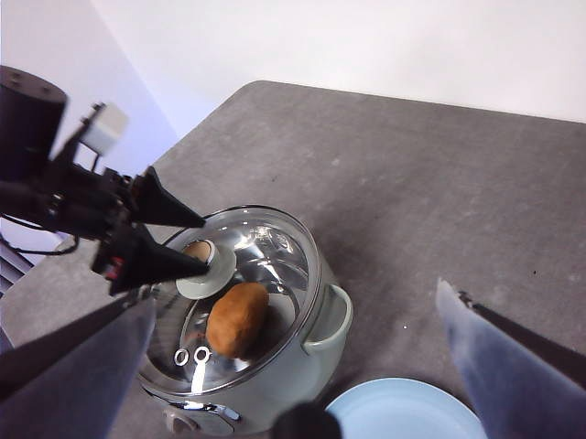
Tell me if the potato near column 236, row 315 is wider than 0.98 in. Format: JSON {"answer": true}
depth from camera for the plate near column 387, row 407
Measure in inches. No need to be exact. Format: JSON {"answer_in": 18}
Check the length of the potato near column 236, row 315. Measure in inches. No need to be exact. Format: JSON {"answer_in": 3}
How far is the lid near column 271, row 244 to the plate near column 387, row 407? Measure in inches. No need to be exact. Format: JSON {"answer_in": 9}
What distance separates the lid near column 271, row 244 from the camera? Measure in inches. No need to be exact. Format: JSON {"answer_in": 21}
